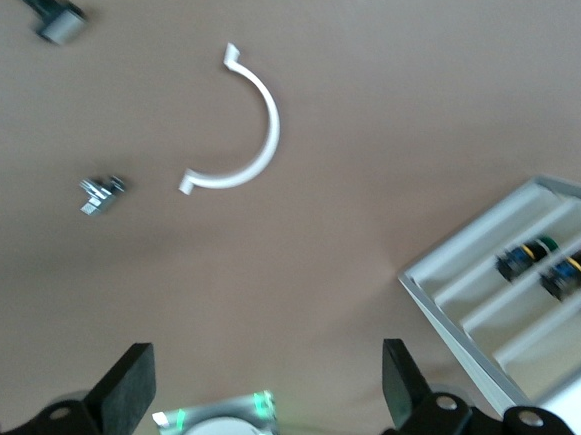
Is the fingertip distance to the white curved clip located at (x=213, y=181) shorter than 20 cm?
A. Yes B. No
B
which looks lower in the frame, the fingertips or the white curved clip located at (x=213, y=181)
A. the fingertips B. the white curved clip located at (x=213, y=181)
A
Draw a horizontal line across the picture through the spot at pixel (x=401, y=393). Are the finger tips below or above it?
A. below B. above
B
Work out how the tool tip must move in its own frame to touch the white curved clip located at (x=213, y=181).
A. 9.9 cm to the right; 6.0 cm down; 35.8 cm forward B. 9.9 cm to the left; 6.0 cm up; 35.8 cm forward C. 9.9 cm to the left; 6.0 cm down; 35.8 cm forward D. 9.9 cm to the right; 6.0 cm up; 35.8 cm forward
B
